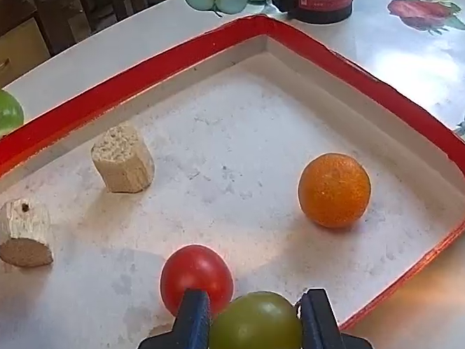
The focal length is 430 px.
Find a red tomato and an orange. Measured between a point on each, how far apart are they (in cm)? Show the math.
Red tomato: at (195, 265), depth ≈ 17.4 cm
Orange: at (335, 186), depth ≈ 19.0 cm
Gap across the image ≈ 6.9 cm
Depth gap = 19.0 - 17.4 = 1.6 cm
Distance = √(gap across the image² + depth gap²) = √(6.9² + 1.6²) = 7.1 cm
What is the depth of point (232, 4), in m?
0.35
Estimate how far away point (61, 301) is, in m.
0.20
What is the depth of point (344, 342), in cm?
9.7
